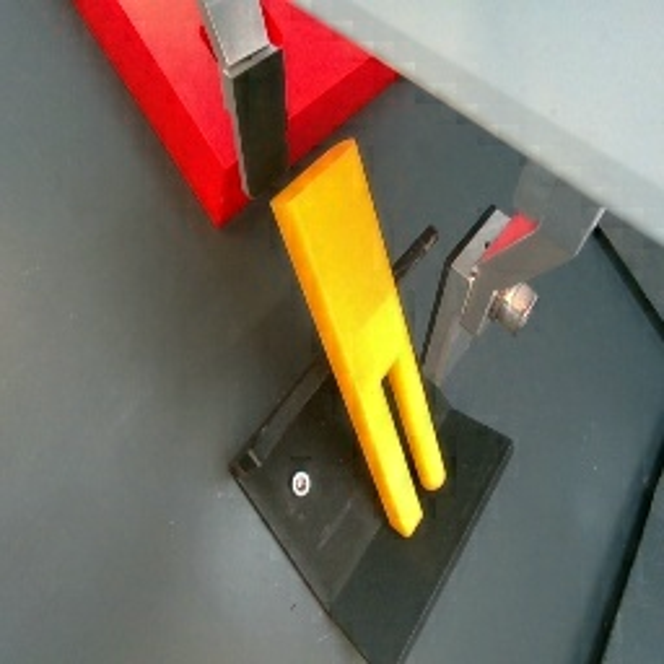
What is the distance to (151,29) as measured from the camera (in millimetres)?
200

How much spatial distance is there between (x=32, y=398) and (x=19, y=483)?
0.030 m

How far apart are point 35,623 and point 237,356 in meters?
0.127

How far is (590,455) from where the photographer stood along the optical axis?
29.8 cm

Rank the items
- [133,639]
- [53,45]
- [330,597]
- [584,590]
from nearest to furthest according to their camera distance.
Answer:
[133,639], [330,597], [53,45], [584,590]

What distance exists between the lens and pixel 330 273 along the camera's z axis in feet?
0.518

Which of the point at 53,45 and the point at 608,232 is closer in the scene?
the point at 53,45

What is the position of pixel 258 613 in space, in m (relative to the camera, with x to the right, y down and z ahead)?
(-0.034, 0.107, 0.204)

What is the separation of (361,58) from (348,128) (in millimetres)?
51

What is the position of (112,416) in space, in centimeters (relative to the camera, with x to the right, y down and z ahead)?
(-10.6, 3.2, 20.2)

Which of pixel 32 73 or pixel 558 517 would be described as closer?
pixel 32 73

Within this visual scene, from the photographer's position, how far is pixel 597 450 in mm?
301

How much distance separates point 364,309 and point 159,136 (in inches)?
6.12

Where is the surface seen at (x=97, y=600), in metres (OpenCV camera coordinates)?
(-0.104, 0.093, 0.184)

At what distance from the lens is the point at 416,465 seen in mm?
224

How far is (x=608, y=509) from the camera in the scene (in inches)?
11.49

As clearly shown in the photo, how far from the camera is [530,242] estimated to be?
97 mm

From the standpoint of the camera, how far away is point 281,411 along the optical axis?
167 mm

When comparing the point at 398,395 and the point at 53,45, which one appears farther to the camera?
the point at 53,45

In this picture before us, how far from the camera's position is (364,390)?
178mm

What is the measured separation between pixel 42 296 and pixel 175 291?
0.064 meters

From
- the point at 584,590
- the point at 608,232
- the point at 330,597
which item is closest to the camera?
the point at 330,597

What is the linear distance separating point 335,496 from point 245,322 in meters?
0.090
